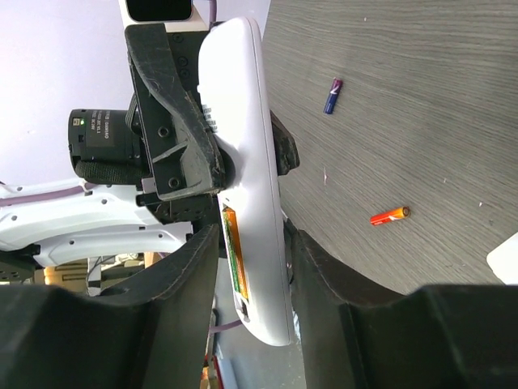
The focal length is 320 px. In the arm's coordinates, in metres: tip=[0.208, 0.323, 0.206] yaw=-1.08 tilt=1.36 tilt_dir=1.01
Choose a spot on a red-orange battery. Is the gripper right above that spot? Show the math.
Red-orange battery: at (398, 214)
Spot straight below the gripper: (496, 235)
Offset right in the image ~ -0.077 m
Offset up in the image ~ 0.020 m
Image right, in the arm's axes = (cos(yaw), sin(yaw)) = (cos(-1.08), sin(-1.08)) = (0.471, -0.882)
Image up, in the arm's axes = (-sin(yaw), cos(yaw)) = (0.882, 0.471)
Move = offset right * image right + offset up * image up = -0.077 * (0.471, -0.882) + 0.020 * (0.882, 0.471) = (-0.019, 0.077) m
Target = tip + move = (0.208, 0.323) + (-0.019, 0.077) = (0.189, 0.400) m
Length of the move = sqrt((-0.019)**2 + 0.077**2) = 0.079 m
Lined up (within 0.02 m)? 0.079 >= 0.02, so no
